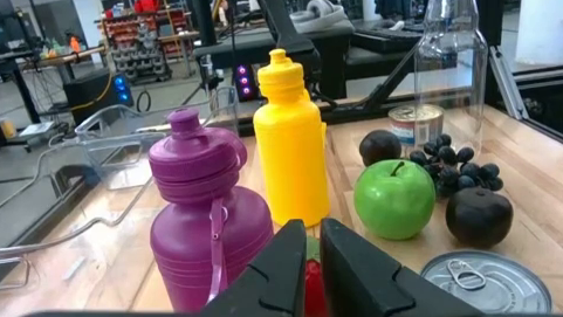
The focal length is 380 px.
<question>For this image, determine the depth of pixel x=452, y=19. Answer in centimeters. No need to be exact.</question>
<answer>44</answer>
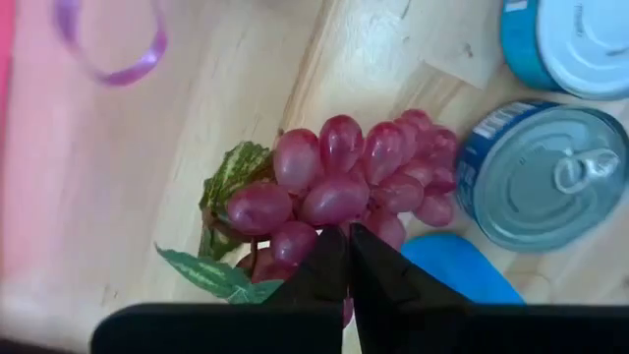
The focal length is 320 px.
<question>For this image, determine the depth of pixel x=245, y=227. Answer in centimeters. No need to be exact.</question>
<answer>11</answer>
